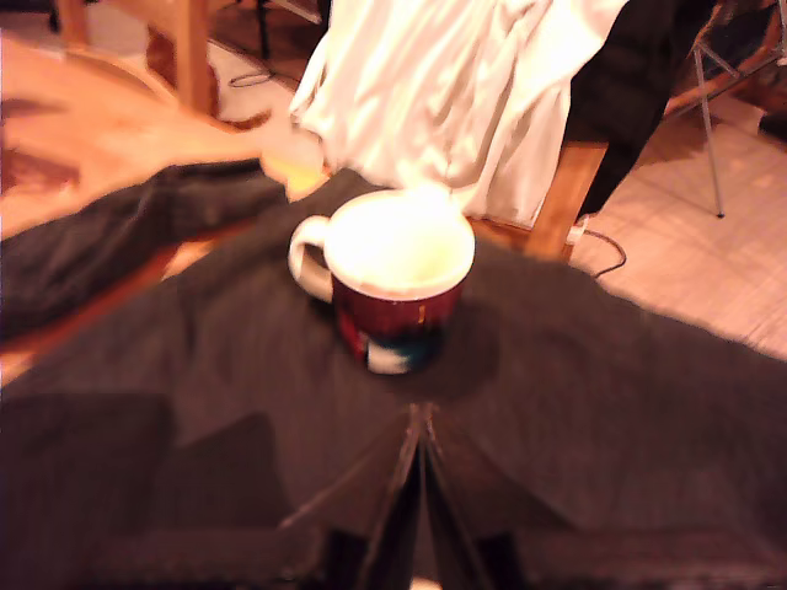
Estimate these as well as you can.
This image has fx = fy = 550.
<question>What's the distance from my viewpoint to the dark cloth at pixel (64,261)?</question>
<answer>~35.3 cm.</answer>
<question>What's the minimum gripper opening that fits around the cup?</question>
<answer>~9.2 cm.</answer>
<question>Estimate how far from the lens the cup is.</question>
<answer>~34.4 cm.</answer>
